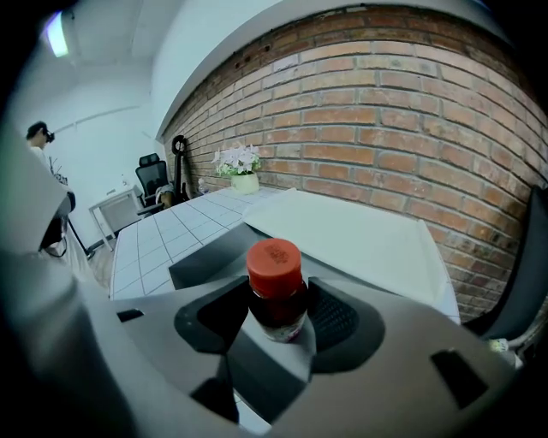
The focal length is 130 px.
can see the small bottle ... True
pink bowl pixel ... Pink bowl not visible
